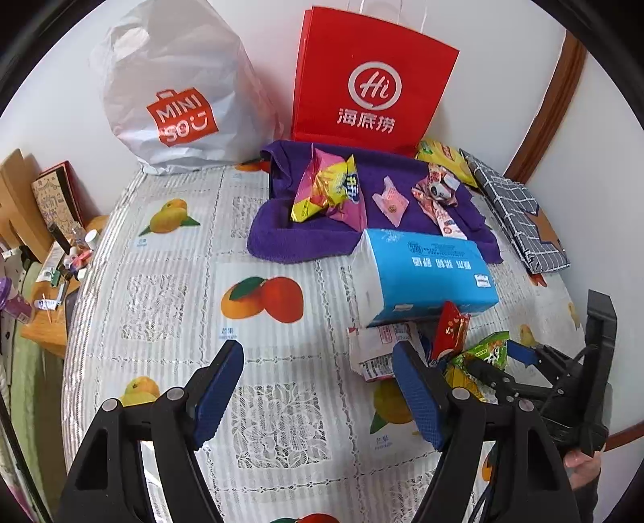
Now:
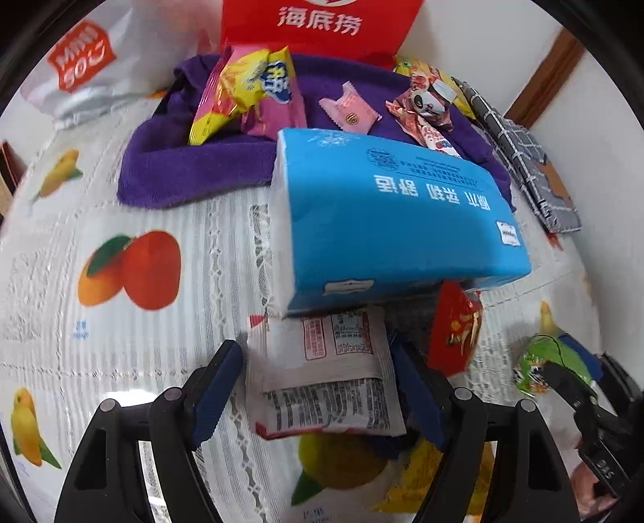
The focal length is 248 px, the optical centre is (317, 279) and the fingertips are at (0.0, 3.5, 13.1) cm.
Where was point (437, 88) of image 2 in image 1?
[446, 181]
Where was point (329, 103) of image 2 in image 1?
[378, 197]
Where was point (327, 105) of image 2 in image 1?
[376, 199]
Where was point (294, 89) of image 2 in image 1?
[359, 191]
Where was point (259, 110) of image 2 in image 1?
[341, 206]
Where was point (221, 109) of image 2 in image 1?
[316, 201]
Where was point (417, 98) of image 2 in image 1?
[433, 189]
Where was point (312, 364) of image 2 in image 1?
[384, 346]
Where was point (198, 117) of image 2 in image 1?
[296, 201]
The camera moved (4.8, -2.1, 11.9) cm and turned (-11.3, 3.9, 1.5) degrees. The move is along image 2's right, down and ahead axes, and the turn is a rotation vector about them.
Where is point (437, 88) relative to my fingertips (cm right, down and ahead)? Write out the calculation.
In image 1: (446, 181)
Lens distortion: too large to triangulate
Depth ≈ 17.0 cm
Right of the camera ≈ 12.0 cm
Down from the camera ≈ -19.2 cm
From the fingertips = (right, down, depth) − fingertips = (12.0, -19.2, 17.0) − (0.0, 3.5, 13.1) = (12.0, -22.7, 3.9) cm
Would the fingertips close on that exact spot? no
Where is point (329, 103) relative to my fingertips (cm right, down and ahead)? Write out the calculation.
In image 1: (378, 197)
Lens distortion: too large to triangulate
Depth ≈ 17.5 cm
Right of the camera ≈ 1.0 cm
Down from the camera ≈ -15.3 cm
From the fingertips = (right, down, depth) − fingertips = (1.0, -15.3, 17.5) − (0.0, 3.5, 13.1) = (1.0, -18.8, 4.4) cm
Would the fingertips close on that exact spot? no
